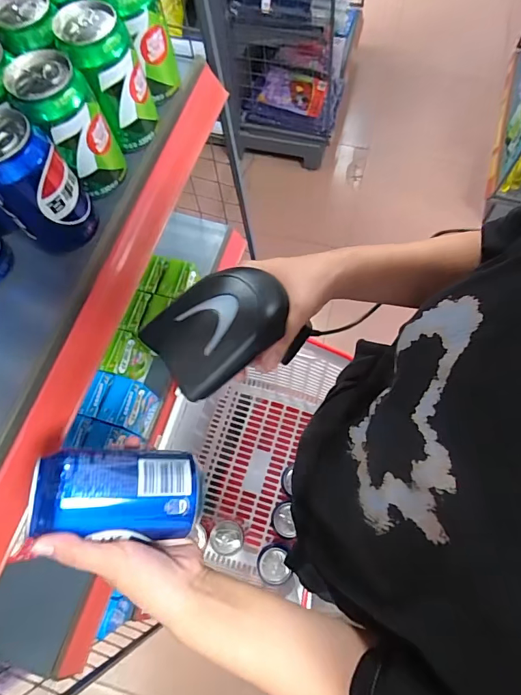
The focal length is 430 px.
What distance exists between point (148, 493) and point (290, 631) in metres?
0.146

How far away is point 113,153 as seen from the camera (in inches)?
16.74

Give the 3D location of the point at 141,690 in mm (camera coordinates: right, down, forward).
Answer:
(-340, 987, 1243)

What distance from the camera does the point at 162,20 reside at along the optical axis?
0.419 m

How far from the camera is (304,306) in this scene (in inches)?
12.60

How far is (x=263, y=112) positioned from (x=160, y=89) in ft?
4.402

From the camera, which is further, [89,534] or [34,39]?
[34,39]

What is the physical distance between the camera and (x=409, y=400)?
0.964 ft

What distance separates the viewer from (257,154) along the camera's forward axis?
178.6 cm

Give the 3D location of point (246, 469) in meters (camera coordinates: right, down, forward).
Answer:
(-0.029, 0.254, 0.895)

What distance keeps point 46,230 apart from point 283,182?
5.207 feet

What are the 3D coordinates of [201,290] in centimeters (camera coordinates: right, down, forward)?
(-3.9, -3.8, 29.2)

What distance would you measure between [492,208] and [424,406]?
1.550m

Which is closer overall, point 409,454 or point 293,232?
point 409,454

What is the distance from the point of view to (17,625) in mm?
650

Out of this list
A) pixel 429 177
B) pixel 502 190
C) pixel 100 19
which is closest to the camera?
pixel 100 19

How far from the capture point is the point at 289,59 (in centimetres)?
178.7

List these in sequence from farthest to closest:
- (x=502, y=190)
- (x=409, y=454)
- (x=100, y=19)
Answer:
(x=502, y=190), (x=100, y=19), (x=409, y=454)

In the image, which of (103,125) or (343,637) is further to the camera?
(103,125)

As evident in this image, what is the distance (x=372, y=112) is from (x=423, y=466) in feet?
6.705

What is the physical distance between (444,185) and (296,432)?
143.1cm

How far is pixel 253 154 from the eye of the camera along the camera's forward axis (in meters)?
1.795

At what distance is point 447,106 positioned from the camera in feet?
6.179
